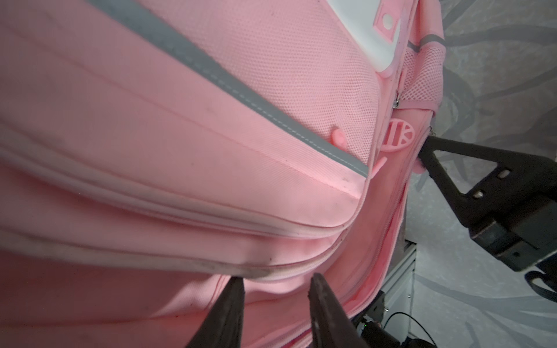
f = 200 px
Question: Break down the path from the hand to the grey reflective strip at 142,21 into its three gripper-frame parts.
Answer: To get to the grey reflective strip at 142,21: 3.9 centimeters left, 9.9 centimeters up and 0.6 centimeters forward.

